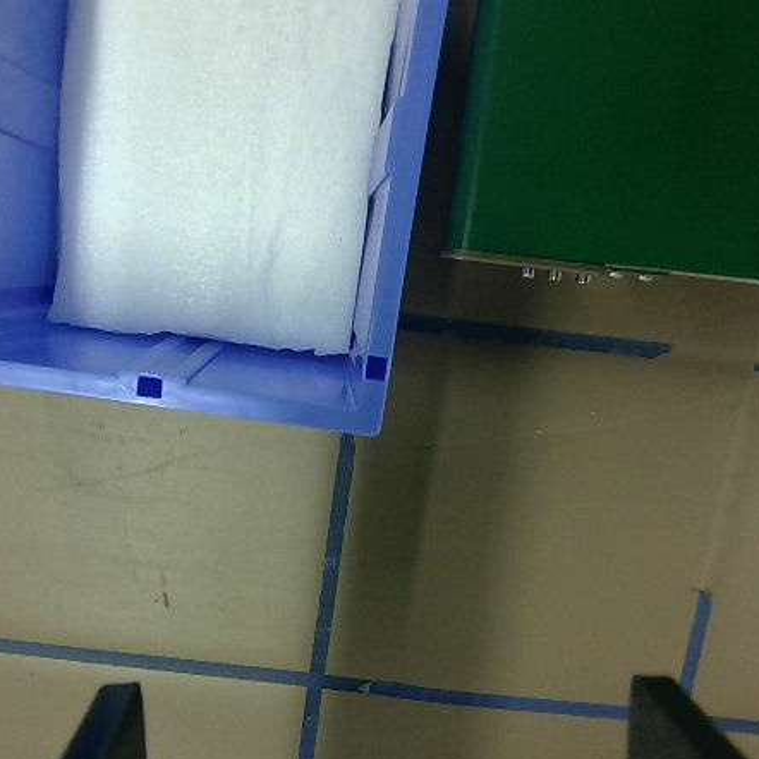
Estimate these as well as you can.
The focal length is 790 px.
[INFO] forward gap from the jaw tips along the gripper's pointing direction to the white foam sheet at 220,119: 11 in
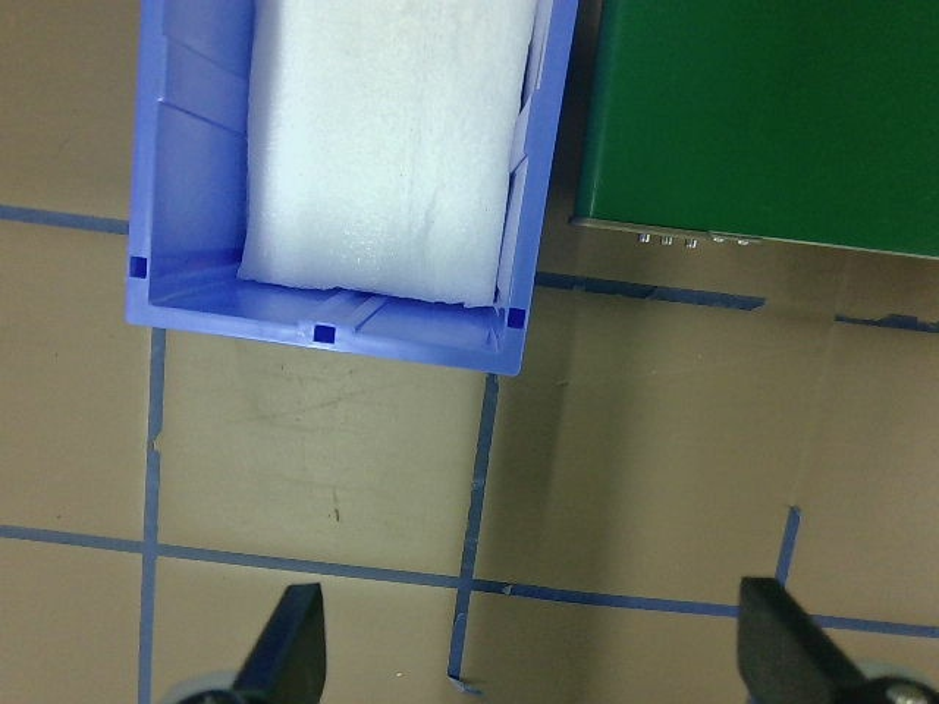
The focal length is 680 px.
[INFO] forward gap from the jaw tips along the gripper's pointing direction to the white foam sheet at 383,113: 11 in
